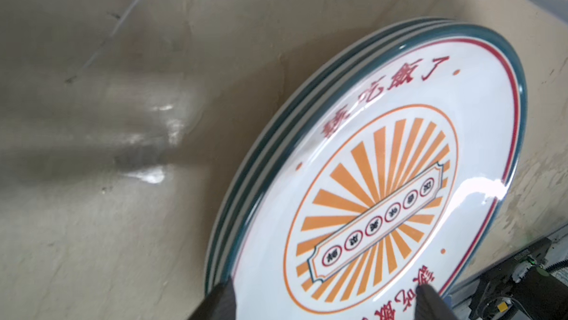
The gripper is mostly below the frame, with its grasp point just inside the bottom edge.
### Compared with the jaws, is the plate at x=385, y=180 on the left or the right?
right

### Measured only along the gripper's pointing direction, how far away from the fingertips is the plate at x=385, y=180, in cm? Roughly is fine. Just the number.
8

